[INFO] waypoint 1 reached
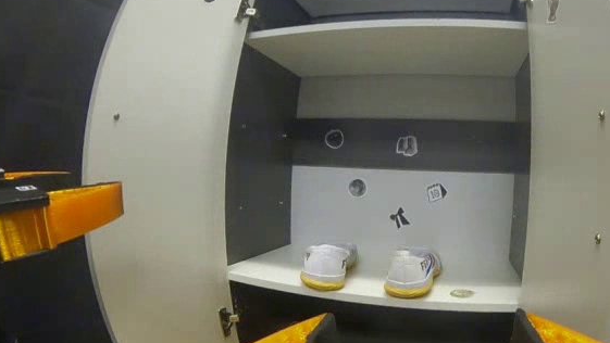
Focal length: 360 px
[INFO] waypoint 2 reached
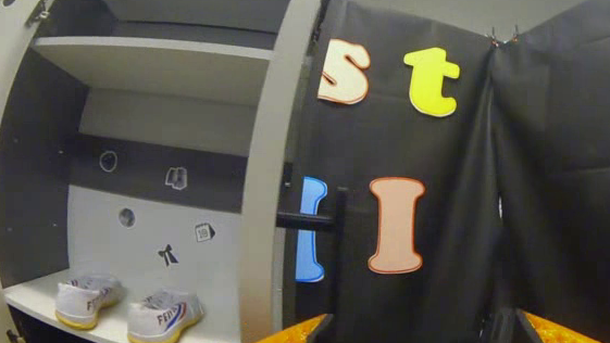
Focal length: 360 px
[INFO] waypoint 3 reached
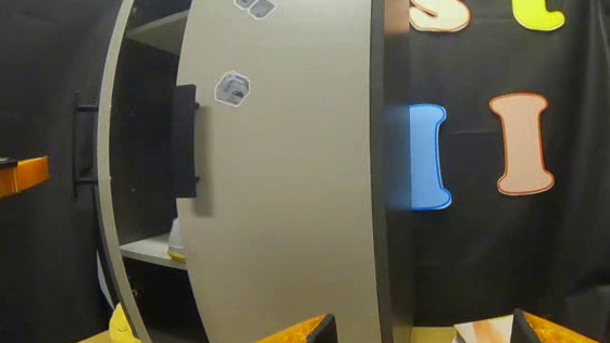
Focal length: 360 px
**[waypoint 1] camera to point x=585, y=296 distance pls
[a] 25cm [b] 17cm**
[b] 17cm

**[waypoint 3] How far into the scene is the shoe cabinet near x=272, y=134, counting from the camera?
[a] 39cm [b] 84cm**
[a] 39cm

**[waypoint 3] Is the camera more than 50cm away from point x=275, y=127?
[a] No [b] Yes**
[a] No

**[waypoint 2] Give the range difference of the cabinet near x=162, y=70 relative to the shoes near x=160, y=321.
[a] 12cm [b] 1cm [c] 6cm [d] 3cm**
[a] 12cm

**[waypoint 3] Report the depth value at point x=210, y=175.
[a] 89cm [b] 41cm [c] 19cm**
[b] 41cm

